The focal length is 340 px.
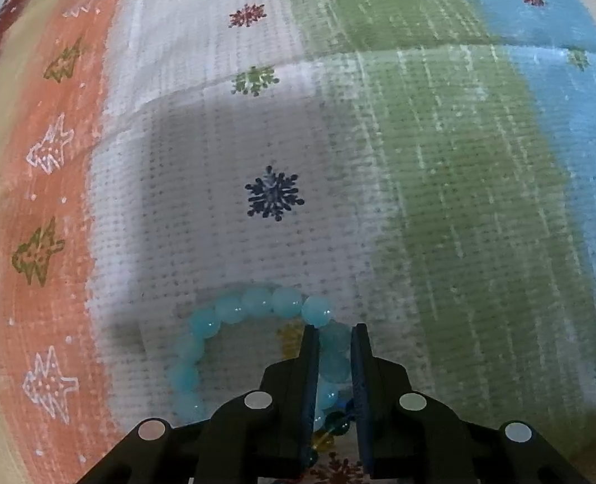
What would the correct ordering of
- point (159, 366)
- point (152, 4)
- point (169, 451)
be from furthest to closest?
point (152, 4), point (159, 366), point (169, 451)

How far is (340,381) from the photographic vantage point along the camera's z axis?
122 millimetres

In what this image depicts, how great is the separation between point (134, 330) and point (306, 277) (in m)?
0.078

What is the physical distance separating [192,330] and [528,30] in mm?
248

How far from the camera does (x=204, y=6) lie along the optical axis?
172 mm

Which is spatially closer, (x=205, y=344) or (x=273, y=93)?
(x=205, y=344)

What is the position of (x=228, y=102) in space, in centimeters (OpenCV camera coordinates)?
(-3.4, -6.6, 15.1)

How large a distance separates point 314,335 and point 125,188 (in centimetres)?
11.0

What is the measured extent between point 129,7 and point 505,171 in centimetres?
26.2

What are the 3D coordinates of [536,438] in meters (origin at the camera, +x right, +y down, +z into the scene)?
(0.054, 0.046, 0.055)

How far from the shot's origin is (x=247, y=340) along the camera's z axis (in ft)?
0.421

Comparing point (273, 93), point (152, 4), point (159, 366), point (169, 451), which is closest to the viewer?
point (169, 451)

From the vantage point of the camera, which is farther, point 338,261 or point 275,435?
point 338,261

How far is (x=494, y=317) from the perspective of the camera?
12.1 centimetres

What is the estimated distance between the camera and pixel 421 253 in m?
0.130

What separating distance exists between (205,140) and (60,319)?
11.2cm

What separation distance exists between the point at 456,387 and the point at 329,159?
107 mm

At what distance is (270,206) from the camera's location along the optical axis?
139 millimetres

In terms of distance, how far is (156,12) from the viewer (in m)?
0.177

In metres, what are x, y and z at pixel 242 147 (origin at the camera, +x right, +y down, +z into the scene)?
(-0.025, -0.041, 0.145)

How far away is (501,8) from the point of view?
15.2cm

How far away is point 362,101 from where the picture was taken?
145 millimetres
